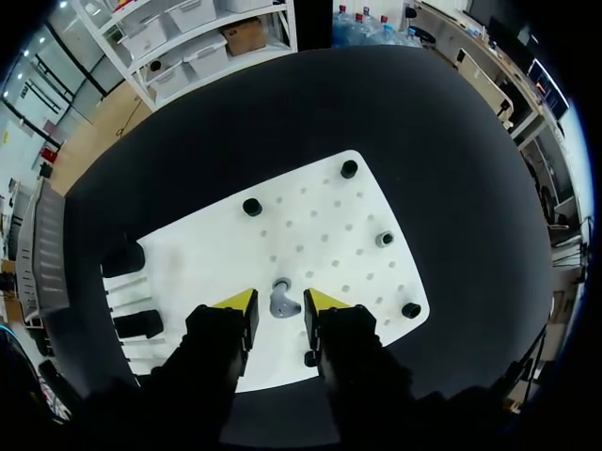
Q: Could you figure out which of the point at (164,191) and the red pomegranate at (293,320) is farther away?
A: I don't see any red pomegranate in this image.
Q: At which pixel can you see the white board, and how far away, in m?
A: (310,221), 0.145 meters
Q: How far into the scene is the point at (141,197), counting from the camera (m)?
A: around 0.170 meters
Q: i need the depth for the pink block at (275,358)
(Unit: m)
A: I can't see the pink block here.
